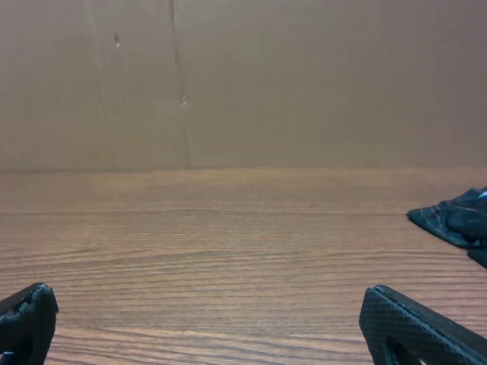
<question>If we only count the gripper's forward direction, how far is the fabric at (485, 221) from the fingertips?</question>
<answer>~26.3 cm</answer>
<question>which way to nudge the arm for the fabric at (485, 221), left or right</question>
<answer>right</answer>
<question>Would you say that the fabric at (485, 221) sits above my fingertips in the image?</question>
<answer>yes</answer>
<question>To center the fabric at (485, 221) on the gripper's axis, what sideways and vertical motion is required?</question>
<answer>32.8 cm right, 13.3 cm down</answer>
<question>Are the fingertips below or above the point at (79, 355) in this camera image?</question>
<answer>above</answer>
